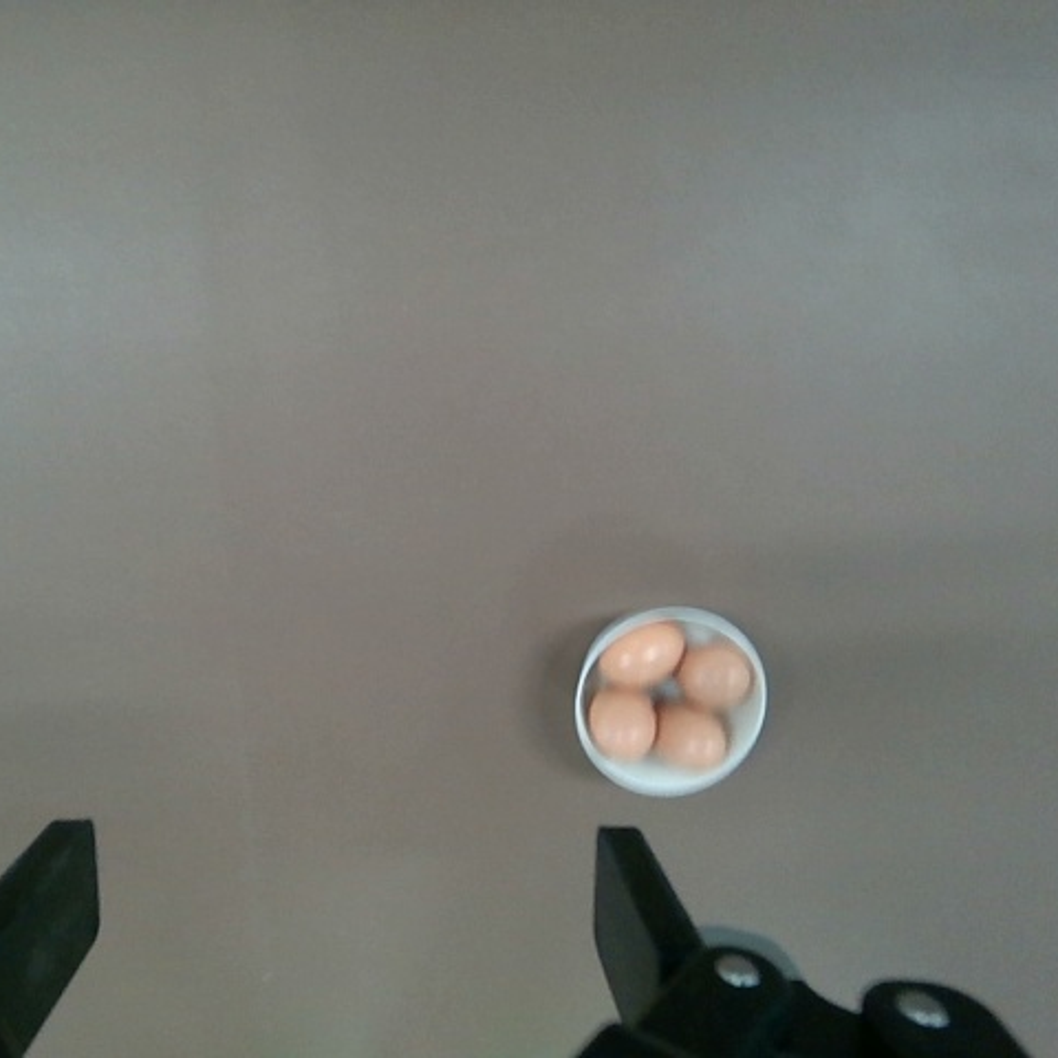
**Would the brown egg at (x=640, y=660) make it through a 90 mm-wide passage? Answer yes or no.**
Yes.

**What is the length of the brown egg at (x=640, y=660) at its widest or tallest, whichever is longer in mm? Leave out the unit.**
56

